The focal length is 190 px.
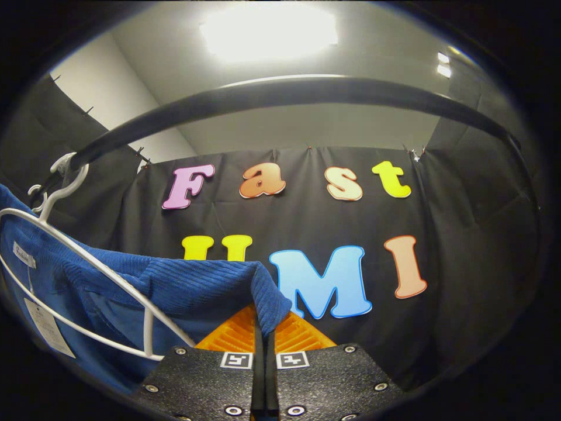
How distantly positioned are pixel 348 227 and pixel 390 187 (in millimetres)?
365

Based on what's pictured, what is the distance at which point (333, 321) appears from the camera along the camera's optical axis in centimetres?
48.5

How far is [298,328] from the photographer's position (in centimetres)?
10.0

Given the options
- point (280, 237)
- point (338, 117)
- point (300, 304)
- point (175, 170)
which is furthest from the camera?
point (338, 117)

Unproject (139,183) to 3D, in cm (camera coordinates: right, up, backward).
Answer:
(-89.2, 20.2, -94.0)

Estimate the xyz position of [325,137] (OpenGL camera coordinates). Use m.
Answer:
(0.633, 1.131, -2.329)

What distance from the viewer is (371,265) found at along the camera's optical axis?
1.931ft

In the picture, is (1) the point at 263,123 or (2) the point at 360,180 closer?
(2) the point at 360,180

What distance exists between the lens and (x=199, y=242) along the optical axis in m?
0.706

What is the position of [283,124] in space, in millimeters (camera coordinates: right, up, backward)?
(53, 1242, -2153)

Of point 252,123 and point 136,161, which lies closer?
point 136,161

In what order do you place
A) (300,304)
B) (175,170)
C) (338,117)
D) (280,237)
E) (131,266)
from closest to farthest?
1. (131,266)
2. (300,304)
3. (280,237)
4. (175,170)
5. (338,117)

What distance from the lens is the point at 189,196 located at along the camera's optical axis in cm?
86.5

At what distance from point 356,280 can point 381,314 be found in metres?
0.178

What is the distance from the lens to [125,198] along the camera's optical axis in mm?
847

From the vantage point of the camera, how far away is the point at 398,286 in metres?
0.525

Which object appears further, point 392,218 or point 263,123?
point 263,123

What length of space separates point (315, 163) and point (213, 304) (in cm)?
93.8

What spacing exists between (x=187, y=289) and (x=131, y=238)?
2.990ft

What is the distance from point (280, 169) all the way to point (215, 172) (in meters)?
0.359

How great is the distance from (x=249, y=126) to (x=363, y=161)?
1.737m

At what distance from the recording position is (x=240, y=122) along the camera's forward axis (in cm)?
209.4

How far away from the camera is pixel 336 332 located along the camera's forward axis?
0.459 meters
